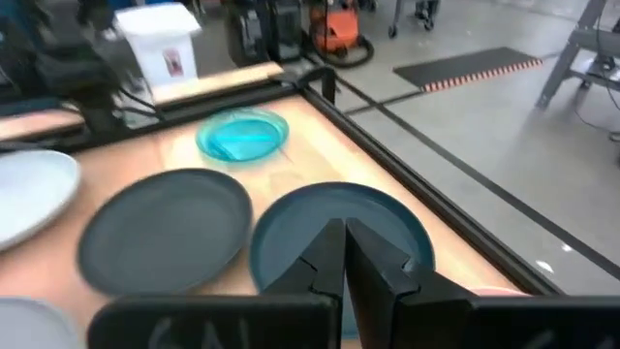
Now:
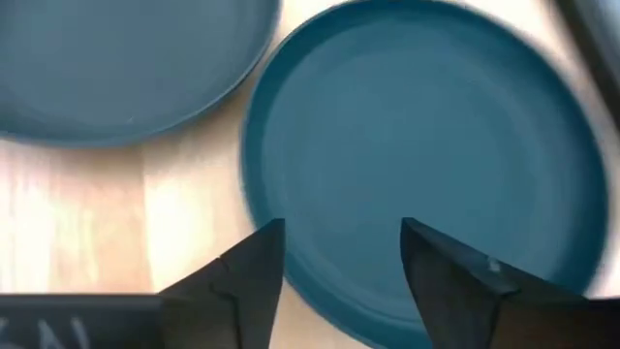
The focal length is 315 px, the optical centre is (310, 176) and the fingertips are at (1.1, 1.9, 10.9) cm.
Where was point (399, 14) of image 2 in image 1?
[320, 187]
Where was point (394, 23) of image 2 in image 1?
[319, 191]
